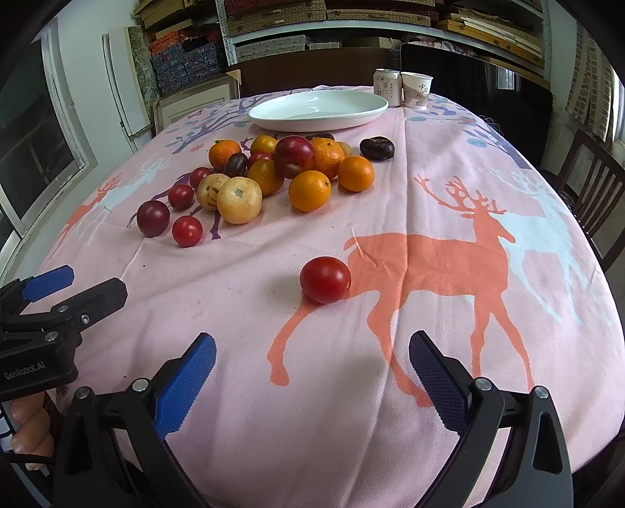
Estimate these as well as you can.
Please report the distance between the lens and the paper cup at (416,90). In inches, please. About 14.8 inches from the camera.
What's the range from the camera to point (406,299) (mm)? Roughly 144 millimeters from the viewpoint.
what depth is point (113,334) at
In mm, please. That's 138 millimeters.
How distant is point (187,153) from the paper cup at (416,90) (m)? About 0.481 meters apart.
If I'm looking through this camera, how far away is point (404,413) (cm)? That's 9.7 centimeters.
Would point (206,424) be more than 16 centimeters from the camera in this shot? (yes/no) no
